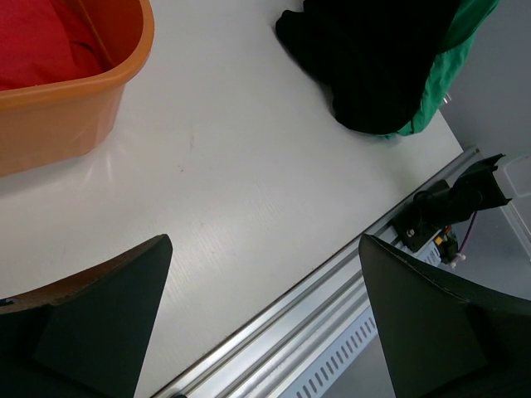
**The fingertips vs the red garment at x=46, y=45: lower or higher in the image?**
Lower.

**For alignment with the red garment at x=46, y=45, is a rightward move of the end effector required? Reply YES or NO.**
NO

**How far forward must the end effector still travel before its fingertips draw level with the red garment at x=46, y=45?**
Roughly 20.3 centimetres.

